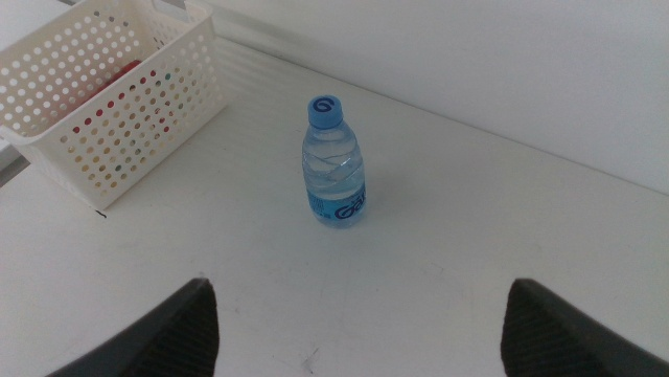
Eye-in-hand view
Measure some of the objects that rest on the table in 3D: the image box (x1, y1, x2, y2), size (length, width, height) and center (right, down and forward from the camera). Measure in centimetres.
blue plastic water bottle: [302, 95, 366, 228]; [6.0, 3.4, 17.1]; [0.0, -1.4, 48.5] cm

